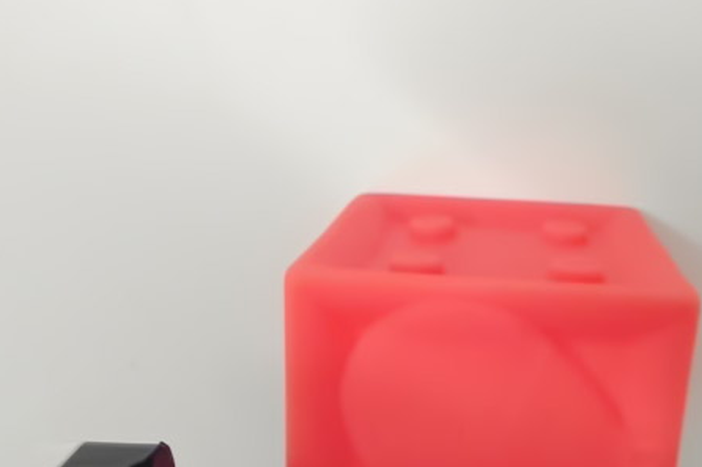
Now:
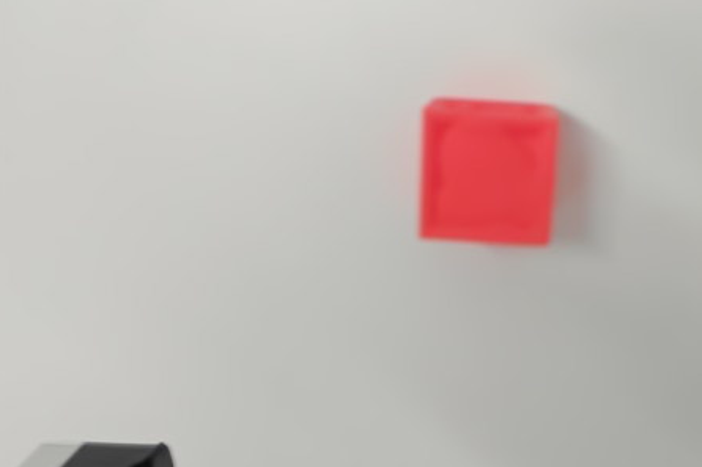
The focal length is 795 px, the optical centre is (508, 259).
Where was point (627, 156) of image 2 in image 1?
out of view
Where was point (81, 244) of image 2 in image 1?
out of view
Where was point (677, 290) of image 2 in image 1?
out of view
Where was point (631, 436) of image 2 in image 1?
out of view
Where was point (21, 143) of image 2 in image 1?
out of view
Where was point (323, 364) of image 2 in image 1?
out of view
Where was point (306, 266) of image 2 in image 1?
out of view
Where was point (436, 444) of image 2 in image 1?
out of view
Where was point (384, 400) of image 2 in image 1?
out of view
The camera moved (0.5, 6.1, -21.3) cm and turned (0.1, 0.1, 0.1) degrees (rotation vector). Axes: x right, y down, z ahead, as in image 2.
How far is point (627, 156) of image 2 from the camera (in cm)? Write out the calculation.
Same point in image 1: out of view, so can't triangulate
Estimated depth ≈ 37.4 cm
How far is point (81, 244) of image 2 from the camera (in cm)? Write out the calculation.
Same point in image 1: out of view, so can't triangulate
Estimated depth ≈ 38.0 cm
